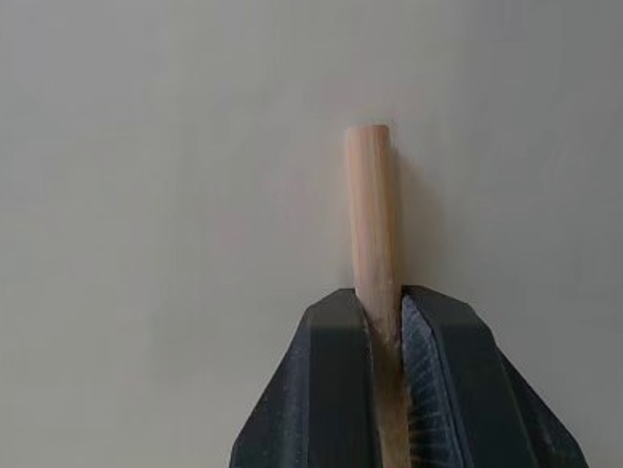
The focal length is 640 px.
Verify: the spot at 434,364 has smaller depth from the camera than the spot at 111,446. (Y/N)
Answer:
Y
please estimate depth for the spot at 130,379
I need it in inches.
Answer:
about 4.2 inches
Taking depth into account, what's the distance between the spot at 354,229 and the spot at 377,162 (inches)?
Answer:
about 0.5 inches
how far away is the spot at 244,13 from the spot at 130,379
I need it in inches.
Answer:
about 2.6 inches
